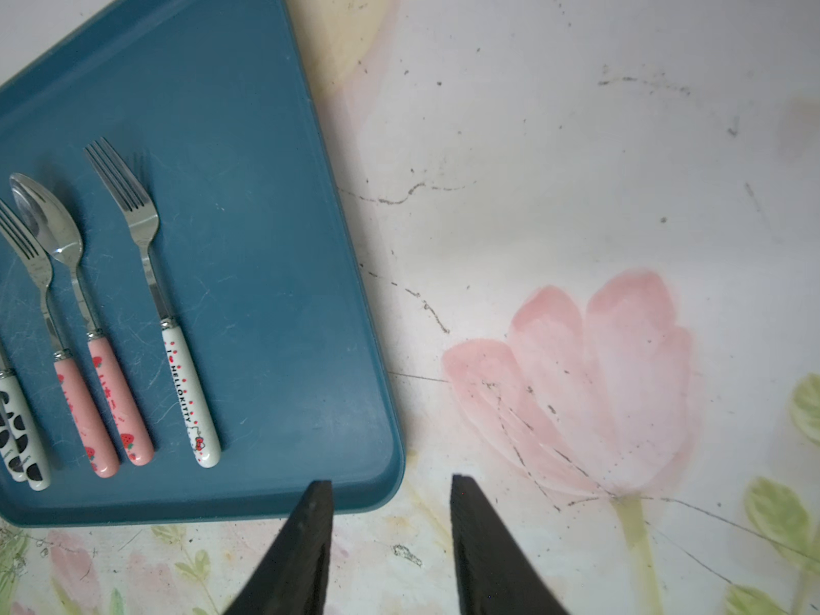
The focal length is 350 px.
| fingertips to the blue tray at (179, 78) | 21.3 cm |
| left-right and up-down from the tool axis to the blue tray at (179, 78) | 11.2 cm left, then 10.5 cm up |
